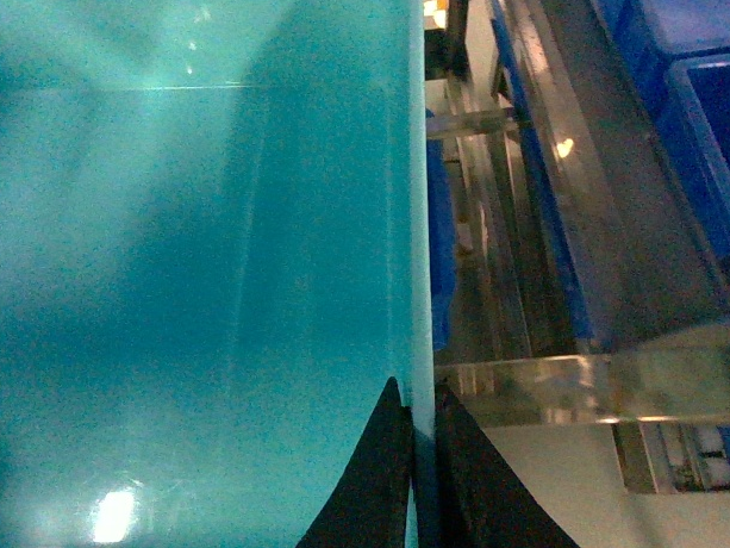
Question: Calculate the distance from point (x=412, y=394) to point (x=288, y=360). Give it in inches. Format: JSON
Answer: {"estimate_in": 4.3}

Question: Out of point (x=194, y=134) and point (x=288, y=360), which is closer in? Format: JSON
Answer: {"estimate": "point (x=288, y=360)"}

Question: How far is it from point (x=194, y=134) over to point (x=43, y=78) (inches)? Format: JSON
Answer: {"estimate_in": 3.4}

